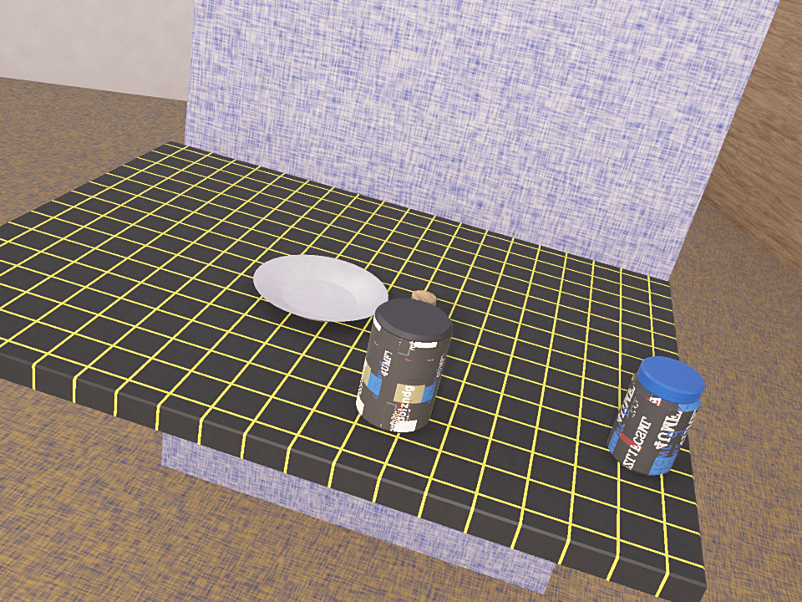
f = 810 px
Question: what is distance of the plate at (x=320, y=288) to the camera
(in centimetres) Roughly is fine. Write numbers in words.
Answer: ninety-eight centimetres

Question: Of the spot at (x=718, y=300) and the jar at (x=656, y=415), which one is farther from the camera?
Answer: the spot at (x=718, y=300)

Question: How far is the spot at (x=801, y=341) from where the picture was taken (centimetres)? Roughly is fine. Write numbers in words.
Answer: two hundred ninety-five centimetres

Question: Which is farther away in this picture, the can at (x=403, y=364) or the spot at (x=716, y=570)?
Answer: the spot at (x=716, y=570)

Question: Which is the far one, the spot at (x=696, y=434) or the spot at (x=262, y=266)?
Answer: the spot at (x=696, y=434)

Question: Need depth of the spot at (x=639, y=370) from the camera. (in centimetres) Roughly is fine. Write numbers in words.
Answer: seventy-seven centimetres

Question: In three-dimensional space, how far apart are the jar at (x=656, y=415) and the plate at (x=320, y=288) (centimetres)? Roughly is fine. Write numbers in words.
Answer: forty-two centimetres

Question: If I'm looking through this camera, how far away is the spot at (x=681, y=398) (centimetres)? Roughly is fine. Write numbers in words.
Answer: seventy-four centimetres

